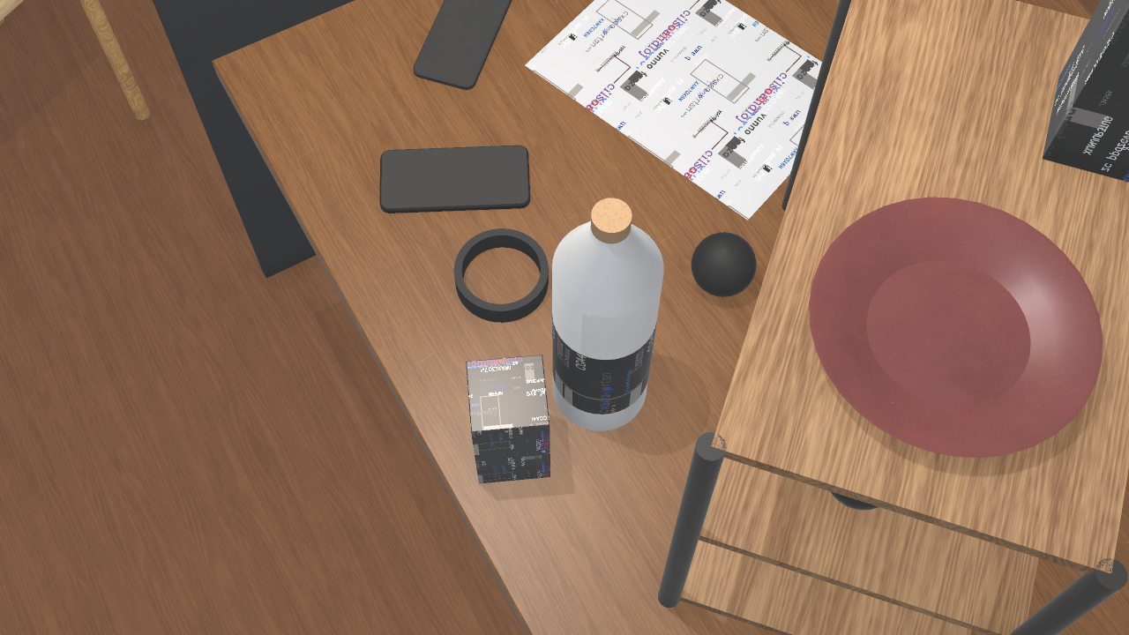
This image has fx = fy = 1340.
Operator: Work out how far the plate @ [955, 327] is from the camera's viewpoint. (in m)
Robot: around 0.88 m
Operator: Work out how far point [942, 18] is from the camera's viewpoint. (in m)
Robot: around 1.01 m
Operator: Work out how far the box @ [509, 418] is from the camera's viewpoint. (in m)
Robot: around 1.11 m
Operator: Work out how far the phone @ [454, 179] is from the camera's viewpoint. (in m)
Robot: around 1.35 m
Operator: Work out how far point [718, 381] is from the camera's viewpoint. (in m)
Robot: around 1.26 m
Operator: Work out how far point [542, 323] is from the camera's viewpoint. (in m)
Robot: around 1.29 m
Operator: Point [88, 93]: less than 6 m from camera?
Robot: yes
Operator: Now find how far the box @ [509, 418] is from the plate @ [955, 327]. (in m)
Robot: around 0.39 m
